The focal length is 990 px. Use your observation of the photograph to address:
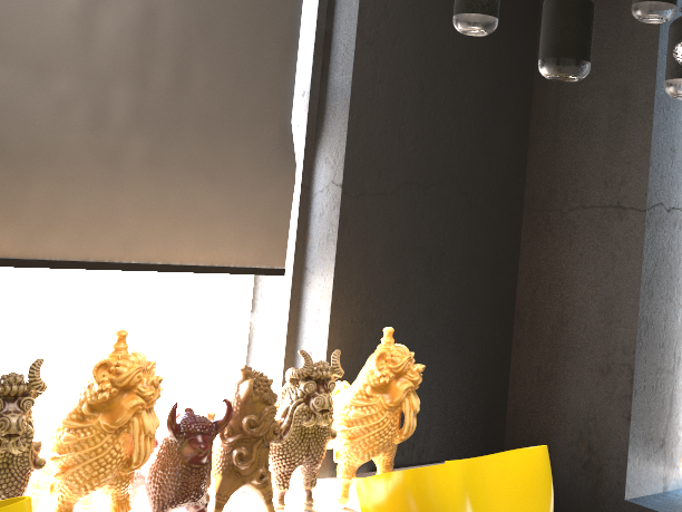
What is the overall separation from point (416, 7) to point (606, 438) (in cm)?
201

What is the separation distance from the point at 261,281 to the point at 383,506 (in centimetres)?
150

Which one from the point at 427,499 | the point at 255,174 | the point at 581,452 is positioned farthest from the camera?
the point at 581,452

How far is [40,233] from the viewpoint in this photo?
11.4 feet

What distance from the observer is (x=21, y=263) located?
3.43 metres

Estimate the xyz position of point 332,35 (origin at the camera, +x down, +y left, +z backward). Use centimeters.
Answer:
(-92, 4, -407)

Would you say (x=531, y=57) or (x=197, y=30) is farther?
(x=531, y=57)

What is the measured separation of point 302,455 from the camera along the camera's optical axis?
11.5 ft

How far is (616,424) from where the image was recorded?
423 cm

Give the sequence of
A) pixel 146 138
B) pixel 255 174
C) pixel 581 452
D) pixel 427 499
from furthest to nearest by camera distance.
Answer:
pixel 581 452 > pixel 255 174 > pixel 146 138 > pixel 427 499

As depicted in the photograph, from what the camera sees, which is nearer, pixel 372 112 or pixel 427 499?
pixel 427 499

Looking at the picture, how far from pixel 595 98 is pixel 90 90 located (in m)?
2.21

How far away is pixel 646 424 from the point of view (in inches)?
168

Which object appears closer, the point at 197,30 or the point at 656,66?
the point at 197,30

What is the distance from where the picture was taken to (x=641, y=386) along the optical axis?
13.8 ft

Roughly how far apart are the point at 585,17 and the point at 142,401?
5.48 ft

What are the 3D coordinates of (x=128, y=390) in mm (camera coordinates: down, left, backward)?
(390, 621, -2970)

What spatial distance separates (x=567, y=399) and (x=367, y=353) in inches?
38.4

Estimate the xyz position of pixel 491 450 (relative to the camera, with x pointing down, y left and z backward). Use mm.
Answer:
(894, -703, -4680)

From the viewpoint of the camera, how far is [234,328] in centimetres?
436

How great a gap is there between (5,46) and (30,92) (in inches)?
6.9

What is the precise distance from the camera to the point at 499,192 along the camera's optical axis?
180 inches

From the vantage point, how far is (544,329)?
4.55m
